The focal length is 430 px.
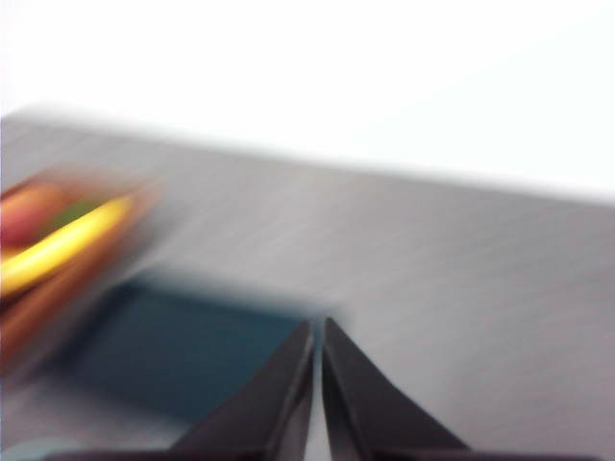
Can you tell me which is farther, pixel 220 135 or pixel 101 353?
pixel 220 135

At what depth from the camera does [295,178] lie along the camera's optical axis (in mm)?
706

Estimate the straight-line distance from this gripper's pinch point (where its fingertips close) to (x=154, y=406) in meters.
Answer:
0.341

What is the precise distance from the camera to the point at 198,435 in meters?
0.071

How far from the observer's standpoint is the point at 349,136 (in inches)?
29.18

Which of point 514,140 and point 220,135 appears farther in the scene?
point 220,135

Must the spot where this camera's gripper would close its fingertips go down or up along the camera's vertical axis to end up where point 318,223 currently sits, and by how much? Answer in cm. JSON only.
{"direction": "up", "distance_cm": 3.8}

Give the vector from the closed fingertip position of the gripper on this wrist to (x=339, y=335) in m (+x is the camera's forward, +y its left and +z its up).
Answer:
(-0.014, -0.005, 0.003)

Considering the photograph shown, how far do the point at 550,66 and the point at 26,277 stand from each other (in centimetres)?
69.8

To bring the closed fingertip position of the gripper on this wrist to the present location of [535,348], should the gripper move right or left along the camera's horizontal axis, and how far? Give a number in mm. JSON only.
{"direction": "right", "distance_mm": 230}

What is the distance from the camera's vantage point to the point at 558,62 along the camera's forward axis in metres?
0.583

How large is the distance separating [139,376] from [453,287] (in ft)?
1.177

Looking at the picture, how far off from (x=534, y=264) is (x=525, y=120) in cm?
22.5

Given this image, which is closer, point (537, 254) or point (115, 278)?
point (115, 278)

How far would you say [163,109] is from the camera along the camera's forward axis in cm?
81.9

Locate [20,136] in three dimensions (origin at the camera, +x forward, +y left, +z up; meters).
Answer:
(0.798, 0.541, 0.170)

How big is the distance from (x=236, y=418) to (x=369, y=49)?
65.1 cm

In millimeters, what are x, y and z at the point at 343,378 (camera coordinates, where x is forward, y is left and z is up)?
(87, -6, -30)

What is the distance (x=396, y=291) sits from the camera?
51.9 centimetres

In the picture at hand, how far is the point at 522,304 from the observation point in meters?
0.503

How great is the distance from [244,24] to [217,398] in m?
0.550

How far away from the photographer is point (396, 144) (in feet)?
2.377

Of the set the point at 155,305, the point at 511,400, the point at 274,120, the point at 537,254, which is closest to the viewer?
the point at 511,400

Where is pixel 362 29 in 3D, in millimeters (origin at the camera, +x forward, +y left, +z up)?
(631, -69, 291)

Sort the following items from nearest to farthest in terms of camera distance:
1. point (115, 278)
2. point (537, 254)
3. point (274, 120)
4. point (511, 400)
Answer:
point (511, 400) → point (115, 278) → point (537, 254) → point (274, 120)

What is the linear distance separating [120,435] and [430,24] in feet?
2.002

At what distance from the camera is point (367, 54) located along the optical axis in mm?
650
